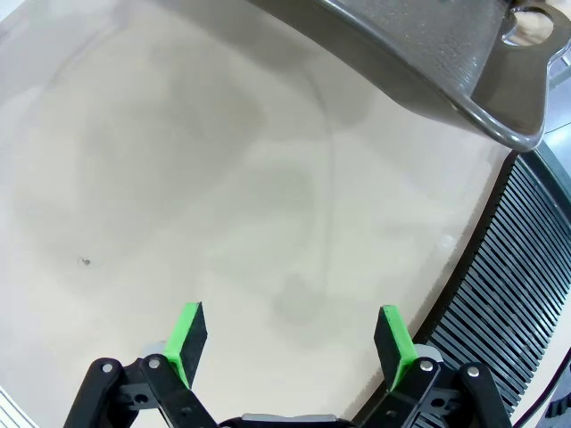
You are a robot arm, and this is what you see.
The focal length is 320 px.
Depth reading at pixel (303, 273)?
roughly 0.266 metres

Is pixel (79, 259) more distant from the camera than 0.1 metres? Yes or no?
yes

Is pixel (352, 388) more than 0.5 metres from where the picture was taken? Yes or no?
no

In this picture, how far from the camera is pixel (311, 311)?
roughly 0.262 metres

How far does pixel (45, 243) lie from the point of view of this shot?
roughly 0.235 metres

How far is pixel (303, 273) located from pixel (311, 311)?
roughly 0.033 metres

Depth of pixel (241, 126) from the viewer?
roughly 0.278 metres

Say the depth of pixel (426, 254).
roughly 0.286 metres

